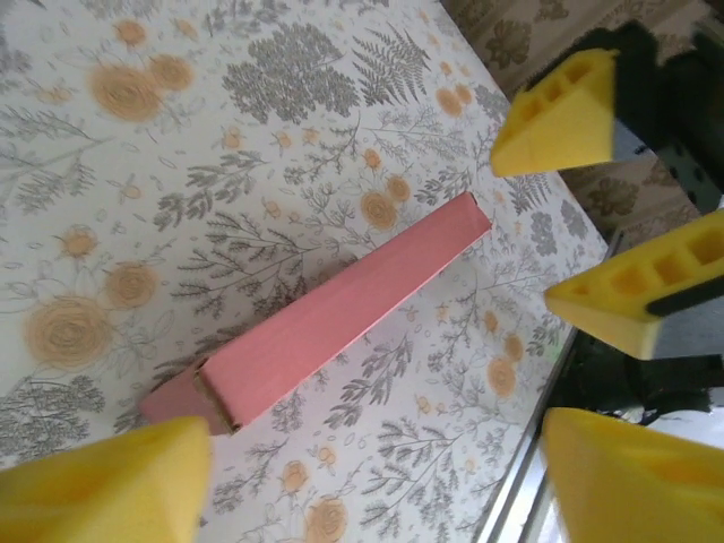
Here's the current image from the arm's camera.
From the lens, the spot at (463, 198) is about twenty-seven centimetres away.
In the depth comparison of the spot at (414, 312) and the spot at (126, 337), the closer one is the spot at (126, 337).
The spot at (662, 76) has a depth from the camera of eighteen centimetres.
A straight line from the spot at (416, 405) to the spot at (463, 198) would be eighteen centimetres long.
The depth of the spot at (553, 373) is forty-eight centimetres.
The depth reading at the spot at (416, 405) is thirty-six centimetres.
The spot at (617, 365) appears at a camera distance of forty-five centimetres.
